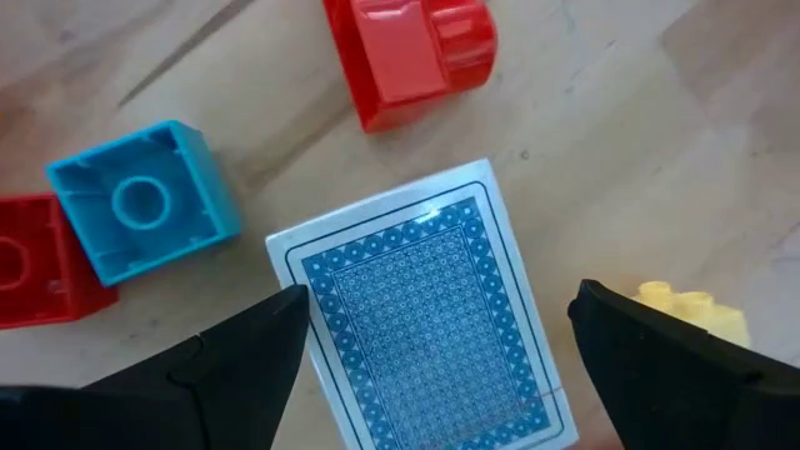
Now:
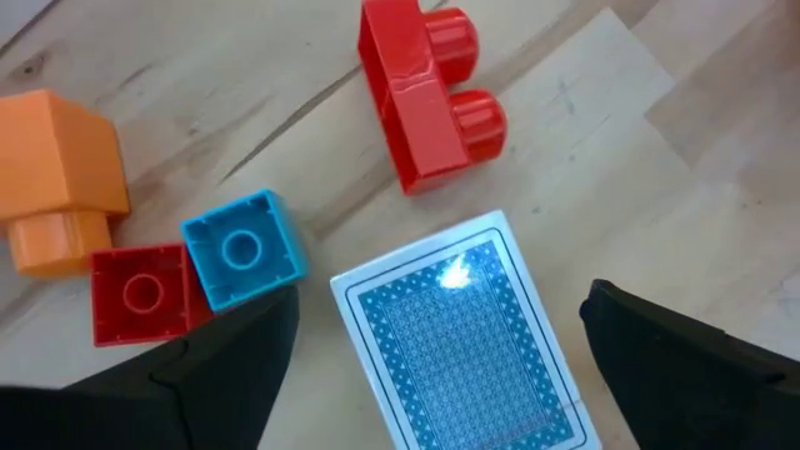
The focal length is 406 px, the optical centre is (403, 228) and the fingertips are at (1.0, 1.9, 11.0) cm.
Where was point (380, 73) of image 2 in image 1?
out of view
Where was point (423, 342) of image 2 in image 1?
[382, 319]
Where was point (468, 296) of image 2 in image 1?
[440, 265]
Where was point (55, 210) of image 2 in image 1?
out of view
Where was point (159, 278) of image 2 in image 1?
[22, 242]
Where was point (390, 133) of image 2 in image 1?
[344, 48]
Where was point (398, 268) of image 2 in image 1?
[354, 227]
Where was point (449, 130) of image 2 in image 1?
[424, 42]
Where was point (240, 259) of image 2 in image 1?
[140, 215]
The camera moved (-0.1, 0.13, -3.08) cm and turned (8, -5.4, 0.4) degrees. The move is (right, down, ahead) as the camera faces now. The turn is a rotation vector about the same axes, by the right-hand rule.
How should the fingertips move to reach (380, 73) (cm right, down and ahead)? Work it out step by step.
Match in image 1: out of view, so can't triangulate
Estimated depth ≈ 13.6 cm
Right of the camera = (x - centre x) * depth / focal length = (380 - 403) * 13.6 / 406 = -0.8 cm
Down from the camera = (y - centre y) * depth / focal length = (73 - 228) * 13.6 / 406 = -5.2 cm
Offset = (right, down, depth) - fingertips = (-0.8, -5.2, 13.6) - (1.0, 1.9, 11.0) = (-1.8, -7.1, 2.6) cm
Between the fingers? no
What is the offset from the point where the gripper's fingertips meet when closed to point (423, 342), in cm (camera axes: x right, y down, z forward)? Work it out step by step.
Match in image 1: (382, 319)
Lens distortion: small
Without the rotation = (382, 319) rotated by (-8, 5.4, -0.4) degrees = (421, 381)
Shift in y = 381 - 342 = 39 px
Pixels from centre = 381 - 228 = 153 px
Depth = (focal length * move down - pixels from centre * move ahead) / shift = (406 * 0.13 - 153 * (-3.08)) / 39 = (52.78 - (-471.24)) / 39 = 524.02 / 39 = 13.4 cm
Right of the camera = (x - centre x) * depth / focal length = (423 - 403) * 13.4 / 406 = 0.7 cm
Down from the camera = (y - centre y) * depth / focal length = (342 - 228) * 13.4 / 406 = 3.8 cm
Offset = (right, down, depth) - fingertips = (0.7, 3.8, 13.4) - (1.0, 1.9, 11.0) = (-0.3, 1.9, 2.4) cm
Between the fingers? no
